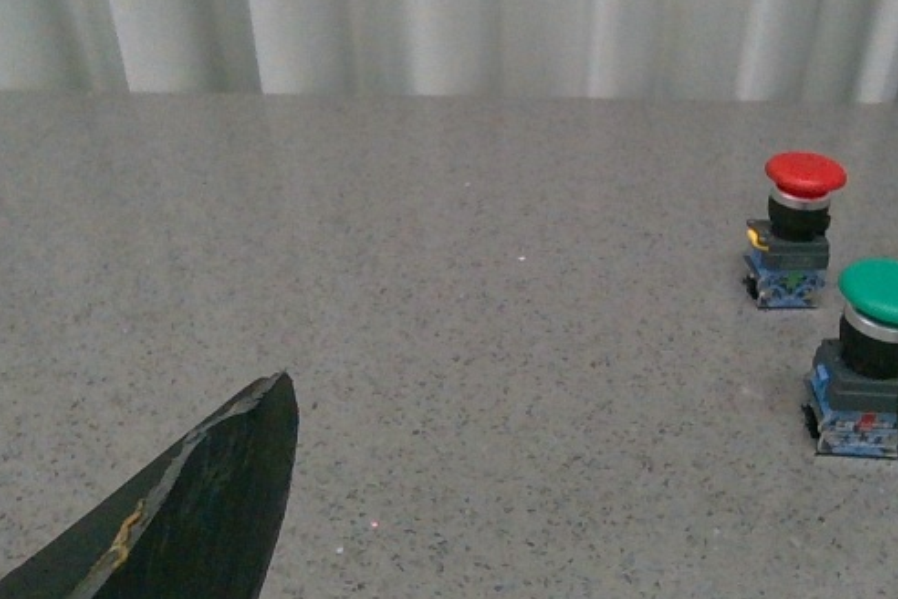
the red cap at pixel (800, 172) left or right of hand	right
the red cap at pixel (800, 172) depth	36 centimetres
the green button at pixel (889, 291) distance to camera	27 centimetres
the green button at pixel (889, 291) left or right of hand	right
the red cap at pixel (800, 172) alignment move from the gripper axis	right: 13 centimetres / down: 8 centimetres
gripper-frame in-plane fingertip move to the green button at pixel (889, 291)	right: 13 centimetres / down: 8 centimetres
